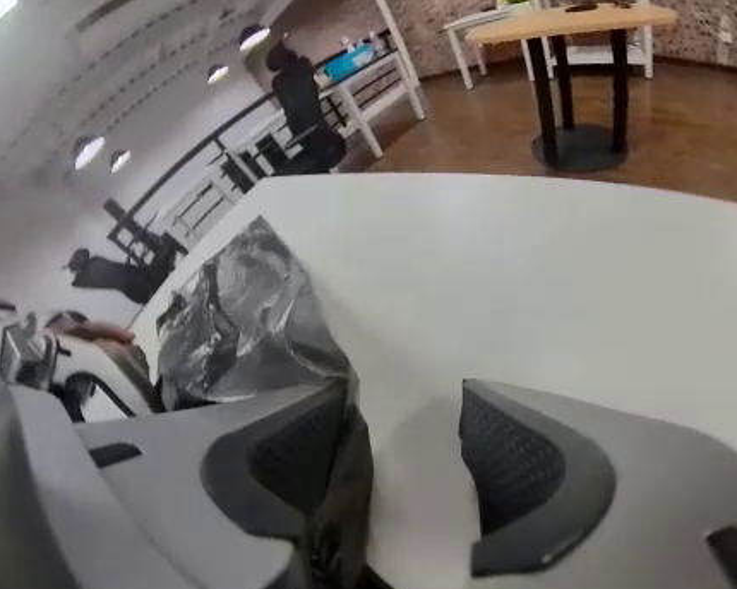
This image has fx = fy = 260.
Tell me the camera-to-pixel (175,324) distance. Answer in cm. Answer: The camera is 31.2 centimeters from pixel (175,324).
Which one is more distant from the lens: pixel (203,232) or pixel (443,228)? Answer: Pixel (203,232).
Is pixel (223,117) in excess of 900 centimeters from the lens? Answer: no
